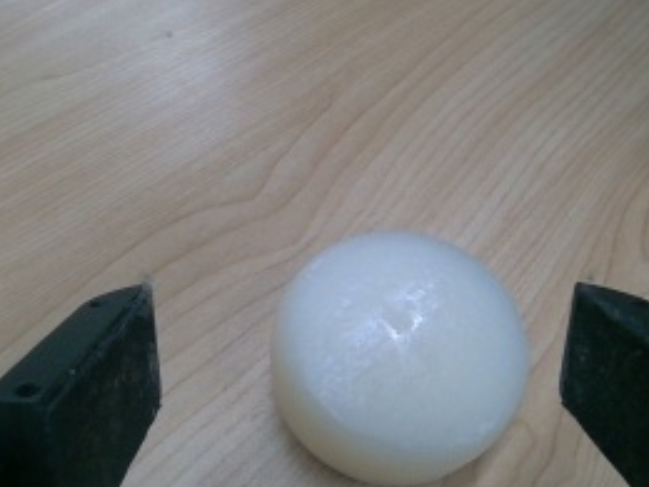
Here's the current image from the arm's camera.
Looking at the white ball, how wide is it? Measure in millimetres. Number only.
63
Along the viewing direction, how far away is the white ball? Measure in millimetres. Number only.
130
